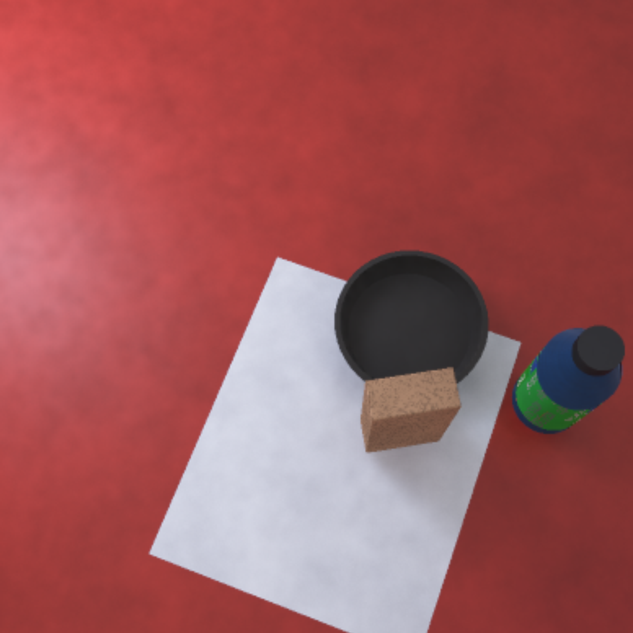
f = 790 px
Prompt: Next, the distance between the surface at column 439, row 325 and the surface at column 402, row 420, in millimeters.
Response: 146 millimeters.

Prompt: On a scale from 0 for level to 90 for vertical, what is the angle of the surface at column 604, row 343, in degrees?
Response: 0°.

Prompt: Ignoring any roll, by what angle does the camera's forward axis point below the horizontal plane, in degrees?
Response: 70°.

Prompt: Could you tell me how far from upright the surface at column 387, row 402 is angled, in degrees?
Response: 90°.

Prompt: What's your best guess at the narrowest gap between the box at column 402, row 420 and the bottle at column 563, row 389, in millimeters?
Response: 63 millimeters.

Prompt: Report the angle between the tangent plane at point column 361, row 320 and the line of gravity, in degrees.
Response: 90°.

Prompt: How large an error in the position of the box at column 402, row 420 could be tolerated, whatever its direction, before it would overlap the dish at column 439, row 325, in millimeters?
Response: 6 millimeters.

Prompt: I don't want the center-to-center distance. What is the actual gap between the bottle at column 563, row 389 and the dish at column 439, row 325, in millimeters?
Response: 34 millimeters.

